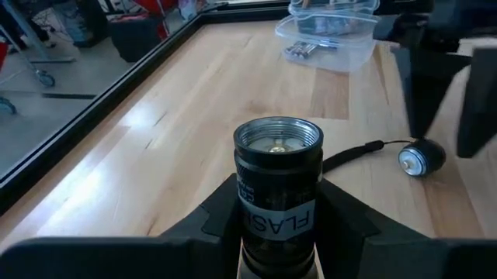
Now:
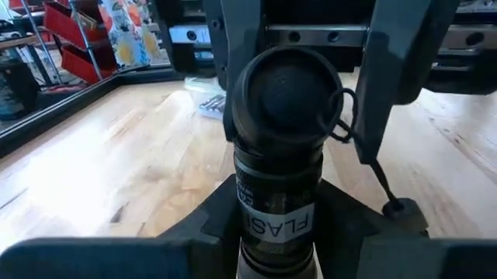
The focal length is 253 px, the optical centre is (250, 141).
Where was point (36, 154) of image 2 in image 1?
[160, 85]
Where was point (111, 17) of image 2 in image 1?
out of view
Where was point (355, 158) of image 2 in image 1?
hidden
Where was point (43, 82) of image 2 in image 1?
[107, 9]
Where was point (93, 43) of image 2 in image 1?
out of view
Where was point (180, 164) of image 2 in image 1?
[276, 101]
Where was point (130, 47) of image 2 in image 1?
out of view
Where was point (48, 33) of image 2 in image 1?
out of view
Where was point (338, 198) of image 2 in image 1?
on the gripper
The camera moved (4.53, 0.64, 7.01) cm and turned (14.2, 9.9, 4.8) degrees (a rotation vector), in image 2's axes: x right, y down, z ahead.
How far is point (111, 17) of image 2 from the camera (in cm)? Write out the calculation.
Same point in image 1: out of view, so can't triangulate
Estimated depth ≈ 218.3 cm
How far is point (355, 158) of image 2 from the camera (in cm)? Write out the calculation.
Same point in image 1: hidden, so can't triangulate
Estimated depth ≈ 23.3 cm
